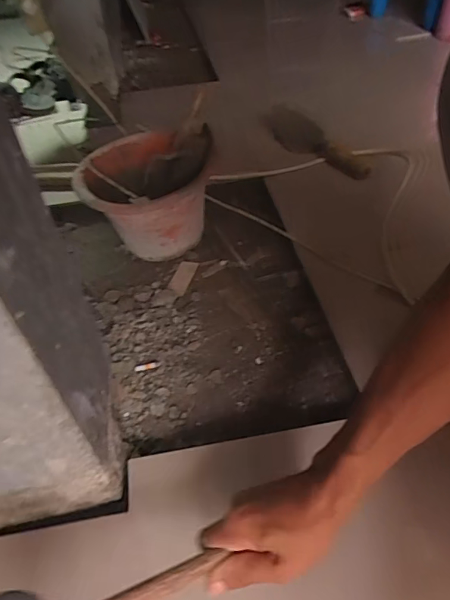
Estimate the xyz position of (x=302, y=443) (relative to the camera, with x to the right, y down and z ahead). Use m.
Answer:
(0.093, 0.172, 0.525)

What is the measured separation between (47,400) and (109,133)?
39.36 inches

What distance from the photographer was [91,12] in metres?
0.972

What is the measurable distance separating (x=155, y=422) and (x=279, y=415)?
16.7cm

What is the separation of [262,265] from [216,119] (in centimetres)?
61.9

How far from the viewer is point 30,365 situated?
267 millimetres

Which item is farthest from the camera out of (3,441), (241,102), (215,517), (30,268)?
(241,102)

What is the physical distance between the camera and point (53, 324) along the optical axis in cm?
31.4

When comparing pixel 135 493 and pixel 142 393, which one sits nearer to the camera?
pixel 135 493

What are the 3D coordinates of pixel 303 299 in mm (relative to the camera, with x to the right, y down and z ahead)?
(131, 0, 725)

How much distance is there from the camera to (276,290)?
2.441 ft

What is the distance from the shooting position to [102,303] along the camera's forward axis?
0.747m

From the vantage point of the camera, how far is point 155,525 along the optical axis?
0.477 meters

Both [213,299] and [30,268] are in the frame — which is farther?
[213,299]

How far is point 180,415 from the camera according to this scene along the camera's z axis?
0.592 metres

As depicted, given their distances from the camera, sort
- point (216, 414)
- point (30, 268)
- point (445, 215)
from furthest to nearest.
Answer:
1. point (445, 215)
2. point (216, 414)
3. point (30, 268)

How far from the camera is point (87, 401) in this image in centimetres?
36.4

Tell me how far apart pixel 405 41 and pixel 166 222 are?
1158mm

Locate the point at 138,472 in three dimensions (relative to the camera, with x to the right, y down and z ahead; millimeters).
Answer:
(-100, 198, 503)

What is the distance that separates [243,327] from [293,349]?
0.288ft

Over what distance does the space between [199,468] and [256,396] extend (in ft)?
0.444

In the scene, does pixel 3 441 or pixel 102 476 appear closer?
pixel 3 441

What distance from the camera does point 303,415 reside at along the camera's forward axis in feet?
1.944
